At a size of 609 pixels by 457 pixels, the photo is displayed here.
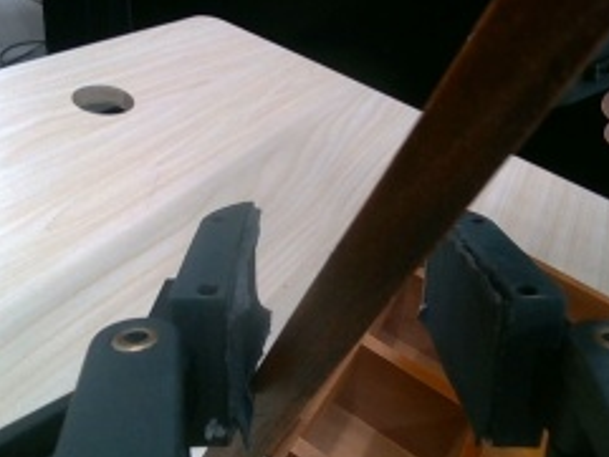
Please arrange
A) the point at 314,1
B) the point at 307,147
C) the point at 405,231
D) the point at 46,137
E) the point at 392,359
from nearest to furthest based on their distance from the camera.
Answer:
the point at 405,231 < the point at 392,359 < the point at 46,137 < the point at 307,147 < the point at 314,1

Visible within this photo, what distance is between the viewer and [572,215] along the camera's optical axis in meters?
0.50

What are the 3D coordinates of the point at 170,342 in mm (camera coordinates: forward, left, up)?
(67, 16, -14)

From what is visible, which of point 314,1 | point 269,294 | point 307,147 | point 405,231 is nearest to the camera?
point 405,231

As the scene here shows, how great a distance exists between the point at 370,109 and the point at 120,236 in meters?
0.32

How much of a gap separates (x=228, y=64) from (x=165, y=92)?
0.10 m

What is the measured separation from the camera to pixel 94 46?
51.4 cm

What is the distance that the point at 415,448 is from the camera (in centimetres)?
27.0

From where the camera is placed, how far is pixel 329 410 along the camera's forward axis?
11.08 inches

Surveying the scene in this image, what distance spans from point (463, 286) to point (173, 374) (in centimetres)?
4.3

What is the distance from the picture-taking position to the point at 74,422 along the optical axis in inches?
2.11

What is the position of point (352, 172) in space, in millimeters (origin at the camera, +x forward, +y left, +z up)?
(460, -40, 47)

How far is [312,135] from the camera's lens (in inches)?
19.29

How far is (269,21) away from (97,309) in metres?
1.19

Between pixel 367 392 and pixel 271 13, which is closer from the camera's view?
pixel 367 392

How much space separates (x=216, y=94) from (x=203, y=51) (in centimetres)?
9.6

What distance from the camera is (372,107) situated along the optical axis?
57.0 centimetres

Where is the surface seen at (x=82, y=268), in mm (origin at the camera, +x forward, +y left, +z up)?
(306, 126, -23)

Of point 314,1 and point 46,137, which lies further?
point 314,1

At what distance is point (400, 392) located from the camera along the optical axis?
25.3 centimetres

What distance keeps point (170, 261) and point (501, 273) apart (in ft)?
0.91

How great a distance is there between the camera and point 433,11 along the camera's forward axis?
3.728ft
